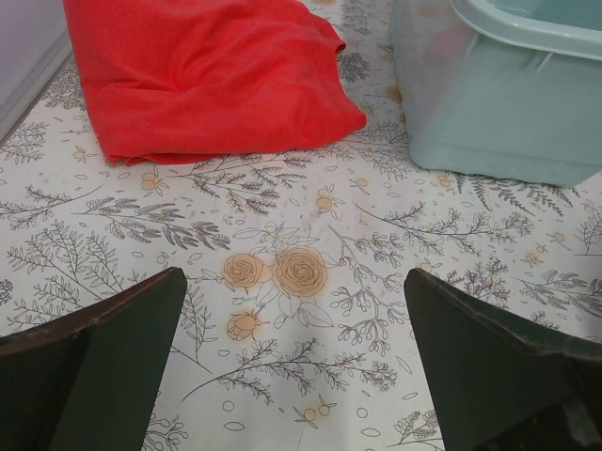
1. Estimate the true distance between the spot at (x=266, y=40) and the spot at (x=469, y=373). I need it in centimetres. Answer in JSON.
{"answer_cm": 36}
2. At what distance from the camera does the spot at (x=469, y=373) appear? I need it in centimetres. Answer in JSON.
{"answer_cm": 10}
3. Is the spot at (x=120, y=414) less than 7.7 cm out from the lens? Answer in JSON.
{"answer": false}
